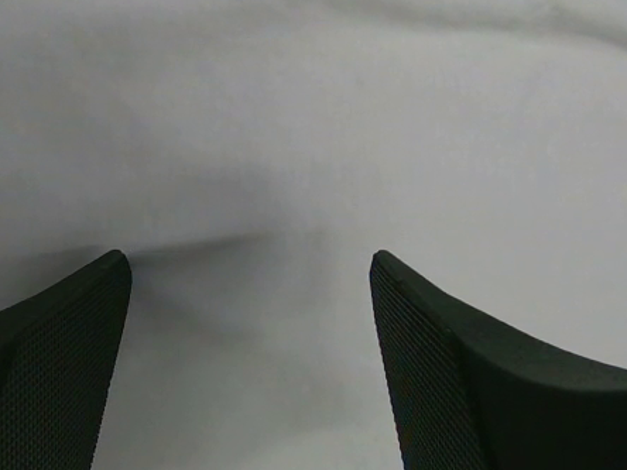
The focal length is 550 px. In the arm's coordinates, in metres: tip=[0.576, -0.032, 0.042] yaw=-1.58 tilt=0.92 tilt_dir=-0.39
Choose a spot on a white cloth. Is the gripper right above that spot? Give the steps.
White cloth: at (252, 68)
Going straight down, the gripper lands at: (225, 254)
Gap right in the image ≈ 0.008 m
Gap up in the image ≈ 0.053 m
Image right, in the arm's axes = (cos(yaw), sin(yaw)) = (cos(-1.58), sin(-1.58)) = (-0.009, -1.000)
Image up, in the arm's axes = (-sin(yaw), cos(yaw)) = (1.000, -0.009)
Move = gap right × image right + gap up × image up = 0.008 × (-0.009, -1.000) + 0.053 × (1.000, -0.009) = (0.053, -0.008) m
New position = tip + move = (0.576, -0.032) + (0.053, -0.008) = (0.629, -0.040) m
Distance to move = √(0.053² + (-0.008)²) = 0.054 m
Lined up (within 0.02 m)? 0.054 ≥ 0.02, so no
